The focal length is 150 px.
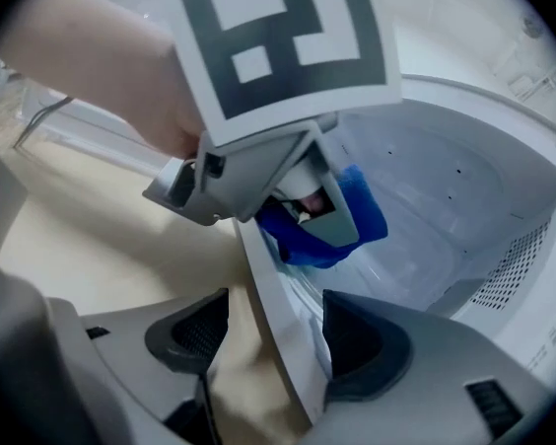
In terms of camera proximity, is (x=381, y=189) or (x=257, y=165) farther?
(x=381, y=189)

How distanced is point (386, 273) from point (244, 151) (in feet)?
1.14

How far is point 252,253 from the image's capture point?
0.529 ft

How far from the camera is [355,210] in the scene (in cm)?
13.1

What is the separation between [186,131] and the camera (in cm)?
8.1

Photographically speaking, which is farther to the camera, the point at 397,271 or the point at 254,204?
the point at 397,271

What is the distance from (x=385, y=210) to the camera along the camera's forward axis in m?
0.30

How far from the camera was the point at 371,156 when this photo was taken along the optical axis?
0.797 ft

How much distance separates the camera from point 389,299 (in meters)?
0.24

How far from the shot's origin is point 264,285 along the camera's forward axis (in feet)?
0.44

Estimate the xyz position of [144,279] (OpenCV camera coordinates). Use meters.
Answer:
(-0.109, 0.048, 0.093)

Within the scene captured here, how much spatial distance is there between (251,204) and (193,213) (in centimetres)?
6.2

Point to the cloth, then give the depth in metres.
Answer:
(370,218), 0.133 metres

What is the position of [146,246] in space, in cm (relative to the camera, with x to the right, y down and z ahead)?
(-12.4, 2.4, 11.2)

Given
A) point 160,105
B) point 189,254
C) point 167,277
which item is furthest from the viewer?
point 189,254

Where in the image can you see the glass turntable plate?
(297, 309)

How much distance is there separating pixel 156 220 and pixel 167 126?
108mm

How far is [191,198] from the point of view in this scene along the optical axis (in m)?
0.11

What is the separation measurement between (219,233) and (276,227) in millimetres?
104
